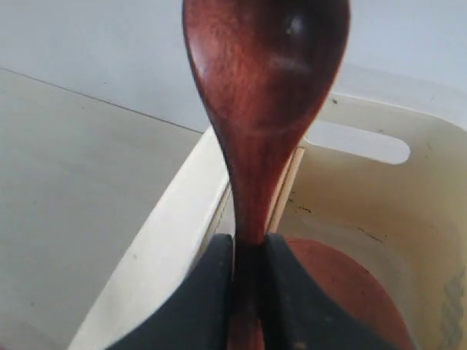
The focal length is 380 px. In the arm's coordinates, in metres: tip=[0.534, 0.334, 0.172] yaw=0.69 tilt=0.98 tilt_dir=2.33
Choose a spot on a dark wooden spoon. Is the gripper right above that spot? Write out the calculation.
Dark wooden spoon: pixel (262, 101)
Where the gripper would land: (249, 262)
Gap right in the image: about 0.006 m
Gap up in the image: about 0.024 m
Image right, in the arm's axes = (cos(yaw), sin(yaw)) = (cos(0.69), sin(0.69)) = (0.771, 0.637)
Image up, in the arm's axes = (-sin(yaw), cos(yaw)) = (-0.637, 0.771)
Move = gap right * image right + gap up * image up = 0.006 * (0.771, 0.637) + 0.024 * (-0.637, 0.771) = (-0.011, 0.022) m
Goal = tip + move = (0.534, 0.334) + (-0.011, 0.022) = (0.523, 0.356) m
Distance to move = sqrt((-0.011)^2 + 0.022^2) = 0.025 m
Lined up (within 0.02 m)? 0.025 >= 0.02, so no
